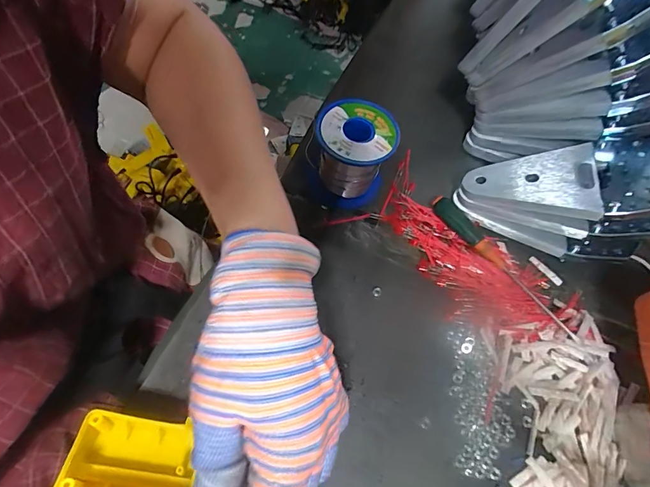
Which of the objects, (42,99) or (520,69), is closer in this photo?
(42,99)

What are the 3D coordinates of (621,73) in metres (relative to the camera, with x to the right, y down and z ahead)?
(0.204, -0.117, 0.263)

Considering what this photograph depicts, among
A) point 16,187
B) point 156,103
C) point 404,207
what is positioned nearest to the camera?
point 16,187

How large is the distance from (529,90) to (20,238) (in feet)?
1.18

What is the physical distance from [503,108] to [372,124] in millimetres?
121

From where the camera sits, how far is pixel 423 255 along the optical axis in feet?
1.04

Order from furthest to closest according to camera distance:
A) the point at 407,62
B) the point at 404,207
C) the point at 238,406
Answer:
the point at 407,62 → the point at 404,207 → the point at 238,406

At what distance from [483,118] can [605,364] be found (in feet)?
0.73

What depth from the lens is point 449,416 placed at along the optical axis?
25.8 cm

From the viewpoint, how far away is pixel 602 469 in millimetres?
244

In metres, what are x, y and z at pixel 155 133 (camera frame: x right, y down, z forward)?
(-0.502, -0.324, 1.077)

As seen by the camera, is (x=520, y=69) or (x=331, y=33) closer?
(x=520, y=69)

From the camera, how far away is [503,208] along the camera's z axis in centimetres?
30.7

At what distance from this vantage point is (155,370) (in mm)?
253

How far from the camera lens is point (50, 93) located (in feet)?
0.61

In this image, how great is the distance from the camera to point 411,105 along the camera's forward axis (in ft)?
1.77

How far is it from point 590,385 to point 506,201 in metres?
0.14

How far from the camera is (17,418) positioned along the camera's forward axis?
19.4 cm

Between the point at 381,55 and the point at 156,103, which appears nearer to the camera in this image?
the point at 156,103

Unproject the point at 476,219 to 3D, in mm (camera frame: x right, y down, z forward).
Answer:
(131, -21, 326)

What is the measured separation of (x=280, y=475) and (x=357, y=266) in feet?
0.59

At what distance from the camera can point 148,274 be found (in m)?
0.35

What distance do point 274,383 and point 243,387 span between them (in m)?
0.01
